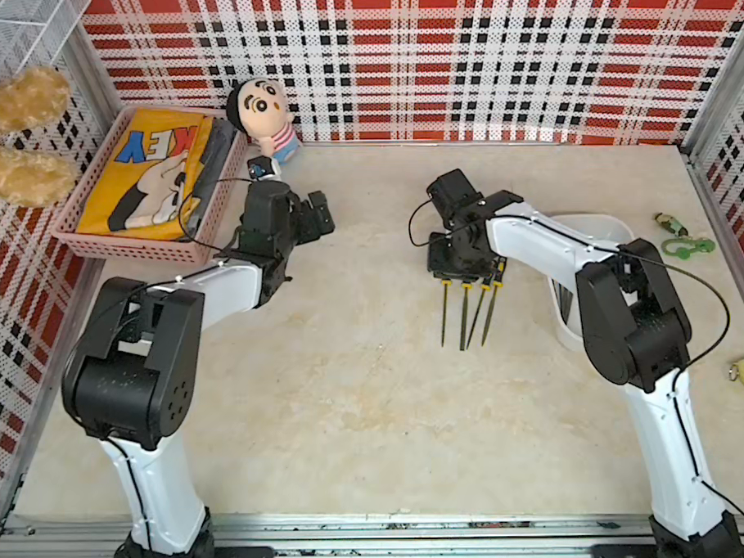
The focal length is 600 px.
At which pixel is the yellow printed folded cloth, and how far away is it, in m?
(148, 183), 1.087 m
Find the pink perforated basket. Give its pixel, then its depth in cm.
(151, 249), 102.1 cm
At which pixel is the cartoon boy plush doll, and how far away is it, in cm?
(258, 105), 110.6 cm
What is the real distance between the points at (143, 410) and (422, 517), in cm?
47.4
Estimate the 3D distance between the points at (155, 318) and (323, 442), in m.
0.405
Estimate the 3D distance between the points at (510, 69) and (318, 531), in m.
0.856
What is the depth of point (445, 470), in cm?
83.8
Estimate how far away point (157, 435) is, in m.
0.507
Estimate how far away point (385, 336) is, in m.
0.974
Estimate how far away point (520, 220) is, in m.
0.734
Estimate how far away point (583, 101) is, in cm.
122.0
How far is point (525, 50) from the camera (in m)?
1.125
